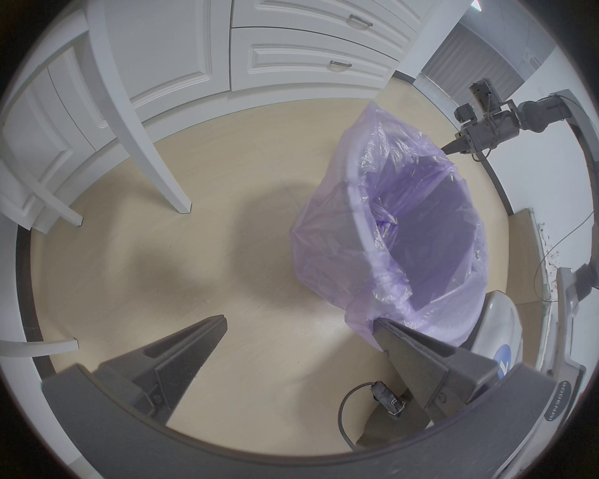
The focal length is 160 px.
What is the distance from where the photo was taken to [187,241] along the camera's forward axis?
0.953 ft

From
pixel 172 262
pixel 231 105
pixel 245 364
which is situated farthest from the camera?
pixel 231 105

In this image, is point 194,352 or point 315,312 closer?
point 194,352

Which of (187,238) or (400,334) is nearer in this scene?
(400,334)

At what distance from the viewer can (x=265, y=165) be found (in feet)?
1.257

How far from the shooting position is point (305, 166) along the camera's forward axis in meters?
0.410

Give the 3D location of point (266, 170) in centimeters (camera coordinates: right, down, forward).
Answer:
(-8.2, -17.4, 38.0)

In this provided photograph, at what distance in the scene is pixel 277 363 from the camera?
0.850 ft

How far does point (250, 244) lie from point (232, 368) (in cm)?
24.5

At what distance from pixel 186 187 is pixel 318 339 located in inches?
17.27

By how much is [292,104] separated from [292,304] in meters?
0.652

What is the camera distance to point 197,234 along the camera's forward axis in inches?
11.77

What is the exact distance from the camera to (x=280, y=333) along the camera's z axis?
278 millimetres

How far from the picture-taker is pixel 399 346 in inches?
2.49

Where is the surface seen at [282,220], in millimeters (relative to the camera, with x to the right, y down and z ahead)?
(-36, -42, 349)

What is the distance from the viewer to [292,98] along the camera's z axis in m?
0.481

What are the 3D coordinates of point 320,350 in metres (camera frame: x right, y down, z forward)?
(0.042, 0.218, 0.282)

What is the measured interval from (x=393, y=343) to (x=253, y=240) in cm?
29.6

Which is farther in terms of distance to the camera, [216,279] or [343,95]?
[343,95]

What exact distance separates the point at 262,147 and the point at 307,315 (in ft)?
1.399

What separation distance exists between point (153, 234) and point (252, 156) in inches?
11.78

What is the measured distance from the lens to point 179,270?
10.66 inches

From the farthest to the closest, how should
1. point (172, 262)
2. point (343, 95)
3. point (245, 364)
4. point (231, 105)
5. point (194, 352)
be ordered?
point (343, 95)
point (231, 105)
point (172, 262)
point (245, 364)
point (194, 352)
